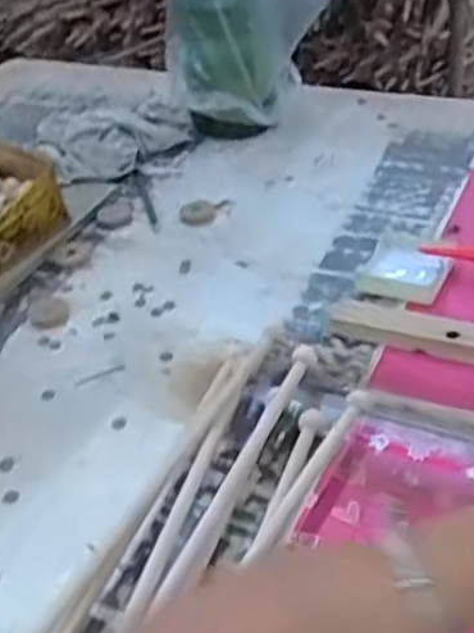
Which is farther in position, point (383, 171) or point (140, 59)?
point (140, 59)

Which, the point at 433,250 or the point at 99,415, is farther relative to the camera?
the point at 433,250

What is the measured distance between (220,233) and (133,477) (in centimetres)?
30.9

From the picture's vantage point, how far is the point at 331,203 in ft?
2.771

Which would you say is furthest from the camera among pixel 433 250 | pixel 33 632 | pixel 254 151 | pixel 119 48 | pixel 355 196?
pixel 119 48

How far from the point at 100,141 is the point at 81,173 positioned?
0.043 m

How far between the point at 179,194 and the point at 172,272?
0.140 meters

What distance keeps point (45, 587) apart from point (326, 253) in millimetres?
394

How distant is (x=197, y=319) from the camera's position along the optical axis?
714mm

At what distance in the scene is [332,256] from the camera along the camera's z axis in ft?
2.524

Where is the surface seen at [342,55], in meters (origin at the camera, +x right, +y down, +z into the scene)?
(0.181, -0.448, 1.414)

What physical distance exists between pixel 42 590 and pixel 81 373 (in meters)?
0.201

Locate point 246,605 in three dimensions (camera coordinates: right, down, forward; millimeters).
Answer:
(4, 118, 342)

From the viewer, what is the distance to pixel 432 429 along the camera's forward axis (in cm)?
57.9

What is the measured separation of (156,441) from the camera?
0.611 meters

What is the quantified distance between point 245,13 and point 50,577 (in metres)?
0.630

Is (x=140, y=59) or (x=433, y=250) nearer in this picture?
(x=433, y=250)

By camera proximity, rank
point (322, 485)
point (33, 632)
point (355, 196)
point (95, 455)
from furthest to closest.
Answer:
point (355, 196) → point (95, 455) → point (322, 485) → point (33, 632)

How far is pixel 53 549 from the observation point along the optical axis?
0.546m

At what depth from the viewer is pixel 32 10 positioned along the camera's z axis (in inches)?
62.78

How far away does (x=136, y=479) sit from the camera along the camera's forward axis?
584 mm

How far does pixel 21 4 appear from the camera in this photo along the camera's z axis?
5.277ft

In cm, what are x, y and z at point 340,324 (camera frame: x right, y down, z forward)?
(8.4, 0.7, 67.8)
